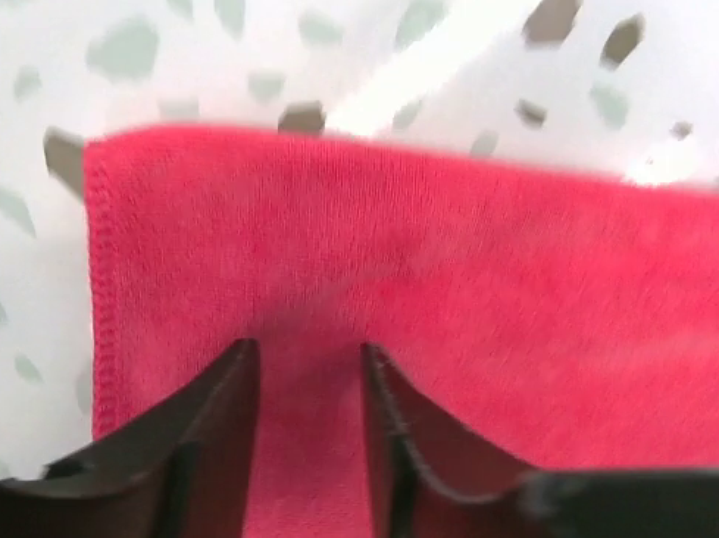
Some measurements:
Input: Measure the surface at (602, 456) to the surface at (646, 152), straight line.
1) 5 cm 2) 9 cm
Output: 2) 9 cm
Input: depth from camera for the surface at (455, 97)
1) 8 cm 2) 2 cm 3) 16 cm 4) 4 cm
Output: 3) 16 cm
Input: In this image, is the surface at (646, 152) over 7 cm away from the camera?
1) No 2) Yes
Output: 2) Yes
